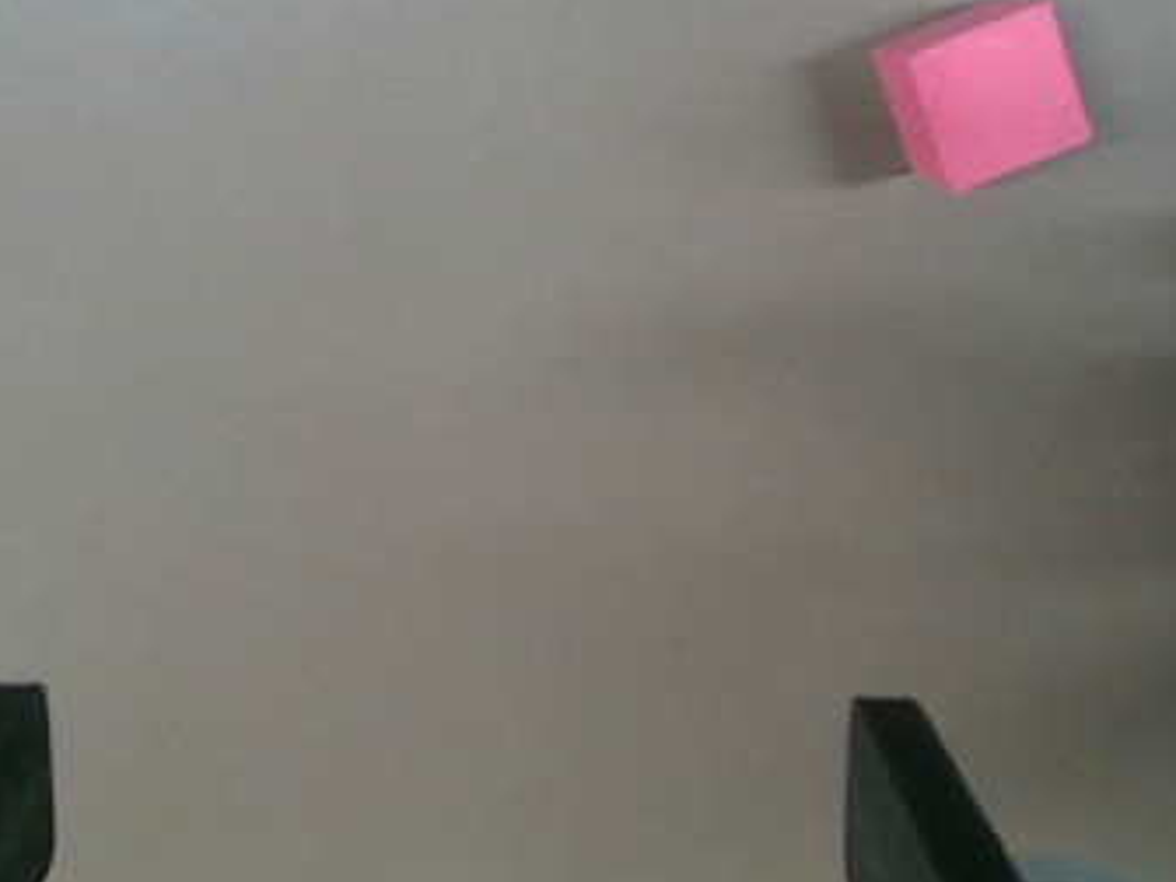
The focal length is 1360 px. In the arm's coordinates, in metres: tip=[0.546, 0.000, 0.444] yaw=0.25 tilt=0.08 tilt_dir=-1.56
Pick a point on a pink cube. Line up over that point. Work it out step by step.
Pink cube: at (981, 85)
Going straight down, the gripper lands at: (532, 233)
Offset right in the picture: about 0.179 m
Offset up in the picture: about 0.066 m
Picture right, in the arm's axes = (cos(yaw), sin(yaw)) = (cos(0.25), sin(0.25)) = (0.969, 0.247)
Picture up, in the arm's axes = (-sin(yaw), cos(yaw)) = (-0.247, 0.969)
Move = offset right * picture right + offset up * picture up = 0.179 * (0.969, 0.247) + 0.066 * (-0.247, 0.969) = (0.157, 0.108) m
New position = tip + move = (0.546, 0.000) + (0.157, 0.108) = (0.703, 0.108) m
Distance to move = sqrt(0.157^2 + 0.108^2) = 0.191 m
Already lined up (within 0.02 m)? 0.191 >= 0.02, so no
